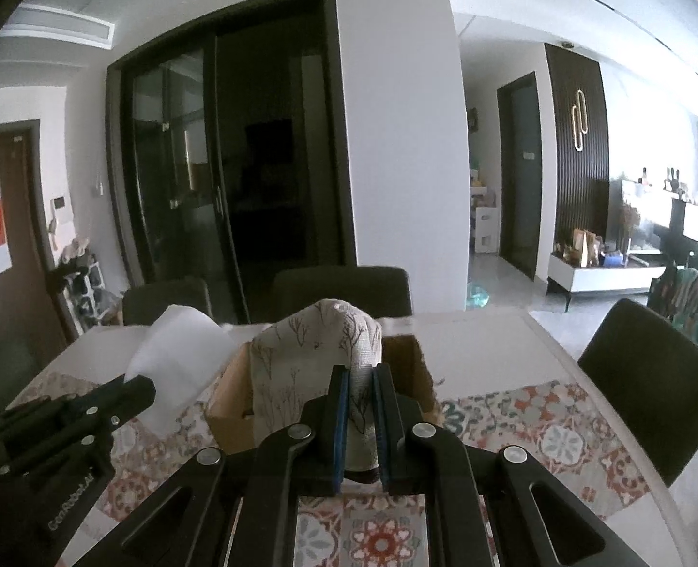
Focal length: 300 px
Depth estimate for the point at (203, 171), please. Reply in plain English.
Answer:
Somewhere near 1.50 m.
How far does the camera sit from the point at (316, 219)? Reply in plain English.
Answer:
It's about 1.63 m away.
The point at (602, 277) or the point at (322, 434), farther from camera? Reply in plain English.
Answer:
My answer is the point at (602, 277).
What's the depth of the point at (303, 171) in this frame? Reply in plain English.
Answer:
1.54 m from the camera.
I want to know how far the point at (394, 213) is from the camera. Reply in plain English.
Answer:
1.44 m.
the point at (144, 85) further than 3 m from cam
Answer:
no
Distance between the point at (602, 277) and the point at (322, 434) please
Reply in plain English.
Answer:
2.70 m
